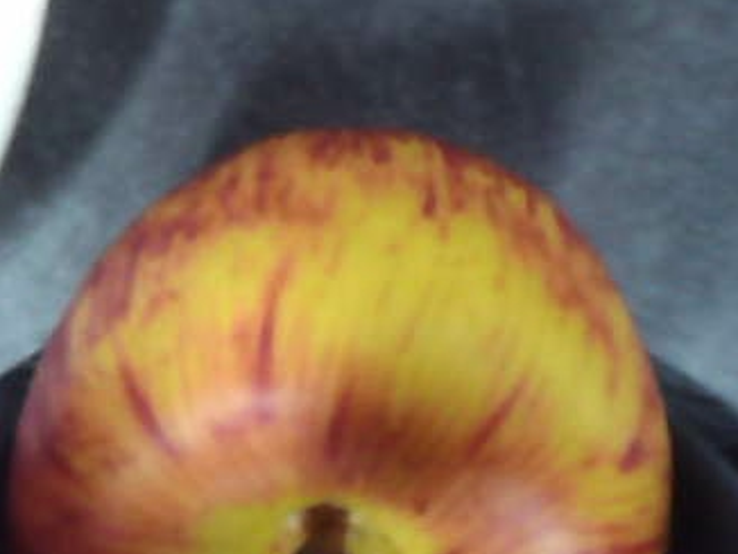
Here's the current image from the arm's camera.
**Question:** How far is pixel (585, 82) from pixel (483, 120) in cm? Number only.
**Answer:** 1.5

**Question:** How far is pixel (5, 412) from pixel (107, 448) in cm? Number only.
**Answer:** 2.5

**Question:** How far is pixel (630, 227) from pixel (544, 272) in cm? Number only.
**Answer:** 6.5

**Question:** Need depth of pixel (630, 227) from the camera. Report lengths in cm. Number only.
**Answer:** 15.3

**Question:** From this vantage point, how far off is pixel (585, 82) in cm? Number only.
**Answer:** 14.5

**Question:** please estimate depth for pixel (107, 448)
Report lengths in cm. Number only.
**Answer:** 8.7

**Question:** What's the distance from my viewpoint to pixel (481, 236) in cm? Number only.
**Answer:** 9.0

